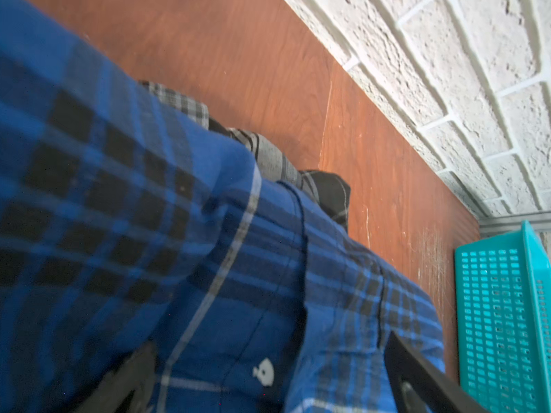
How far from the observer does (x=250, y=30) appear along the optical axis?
8.62 inches

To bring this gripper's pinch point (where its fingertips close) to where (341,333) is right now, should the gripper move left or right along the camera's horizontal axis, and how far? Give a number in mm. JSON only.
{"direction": "right", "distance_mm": 34}

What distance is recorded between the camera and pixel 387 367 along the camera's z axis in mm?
91

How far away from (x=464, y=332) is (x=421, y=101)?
0.36 metres

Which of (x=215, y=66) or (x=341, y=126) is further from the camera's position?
(x=341, y=126)

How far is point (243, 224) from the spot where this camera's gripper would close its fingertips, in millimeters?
48

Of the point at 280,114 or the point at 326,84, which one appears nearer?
the point at 280,114

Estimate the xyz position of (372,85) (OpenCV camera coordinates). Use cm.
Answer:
(13.5, -15.6, 32.8)

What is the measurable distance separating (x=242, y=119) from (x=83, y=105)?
14.9 cm

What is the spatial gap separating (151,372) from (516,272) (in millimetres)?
503

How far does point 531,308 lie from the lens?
0.33 m

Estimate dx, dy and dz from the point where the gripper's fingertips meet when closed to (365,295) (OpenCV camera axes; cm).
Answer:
(5.1, -0.8, 3.1)

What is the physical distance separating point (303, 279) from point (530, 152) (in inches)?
20.45

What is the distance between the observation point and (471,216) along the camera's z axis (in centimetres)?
57.2

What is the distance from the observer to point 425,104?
34.3 cm

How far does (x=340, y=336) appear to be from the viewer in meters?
0.11

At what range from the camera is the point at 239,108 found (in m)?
0.20

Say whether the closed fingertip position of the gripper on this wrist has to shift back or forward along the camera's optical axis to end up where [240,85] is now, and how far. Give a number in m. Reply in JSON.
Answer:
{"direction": "forward", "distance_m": 0.110}

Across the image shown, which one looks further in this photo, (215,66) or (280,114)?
(280,114)

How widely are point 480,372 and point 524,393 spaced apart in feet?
0.16

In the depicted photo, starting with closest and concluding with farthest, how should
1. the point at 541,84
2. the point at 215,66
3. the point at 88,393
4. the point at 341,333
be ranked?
the point at 88,393 < the point at 341,333 < the point at 215,66 < the point at 541,84

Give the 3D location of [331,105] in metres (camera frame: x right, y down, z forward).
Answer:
(0.067, -0.113, 0.283)

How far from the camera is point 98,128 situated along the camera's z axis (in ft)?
0.19

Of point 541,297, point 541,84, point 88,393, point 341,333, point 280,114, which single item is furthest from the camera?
point 541,297

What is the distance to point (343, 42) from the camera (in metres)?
0.29

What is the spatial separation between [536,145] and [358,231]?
354mm

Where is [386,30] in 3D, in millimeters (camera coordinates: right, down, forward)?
(125, -186, 269)
